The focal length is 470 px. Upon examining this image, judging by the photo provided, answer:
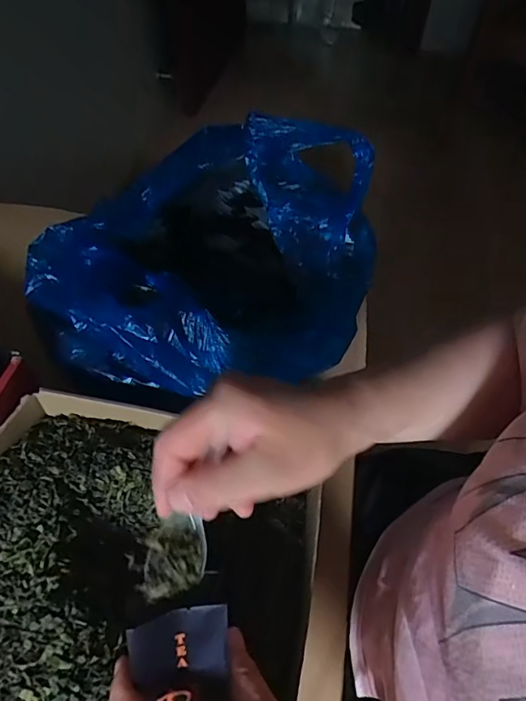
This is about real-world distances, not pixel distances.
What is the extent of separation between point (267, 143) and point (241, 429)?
0.400 m

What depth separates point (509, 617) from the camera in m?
0.221

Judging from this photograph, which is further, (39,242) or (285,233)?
(285,233)

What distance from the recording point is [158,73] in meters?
1.952

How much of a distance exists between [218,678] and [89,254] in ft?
1.223

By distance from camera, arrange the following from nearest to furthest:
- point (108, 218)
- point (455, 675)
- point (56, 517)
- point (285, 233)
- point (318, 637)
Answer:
1. point (455, 675)
2. point (56, 517)
3. point (318, 637)
4. point (108, 218)
5. point (285, 233)

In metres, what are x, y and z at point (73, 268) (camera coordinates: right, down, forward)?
(-0.181, -0.078, 0.446)

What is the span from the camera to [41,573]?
335mm

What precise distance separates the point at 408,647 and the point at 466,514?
0.374 ft

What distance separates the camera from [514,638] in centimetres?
21.6

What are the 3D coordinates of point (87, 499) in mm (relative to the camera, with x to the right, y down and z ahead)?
(-145, 123, 388)

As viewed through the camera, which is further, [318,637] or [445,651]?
[318,637]

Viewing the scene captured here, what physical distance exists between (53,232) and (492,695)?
0.456 metres

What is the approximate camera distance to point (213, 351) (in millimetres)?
419

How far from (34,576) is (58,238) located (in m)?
0.285

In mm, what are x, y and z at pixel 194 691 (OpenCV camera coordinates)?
(-41, 205, 281)

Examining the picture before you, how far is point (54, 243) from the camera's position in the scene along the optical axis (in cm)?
43.5

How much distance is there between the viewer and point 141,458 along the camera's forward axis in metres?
0.413

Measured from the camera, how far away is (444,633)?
0.267m

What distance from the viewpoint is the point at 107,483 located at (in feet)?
1.294

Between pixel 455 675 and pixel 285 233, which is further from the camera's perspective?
pixel 285 233

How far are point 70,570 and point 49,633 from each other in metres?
0.040

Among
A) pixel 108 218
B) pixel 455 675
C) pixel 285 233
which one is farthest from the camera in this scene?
pixel 285 233
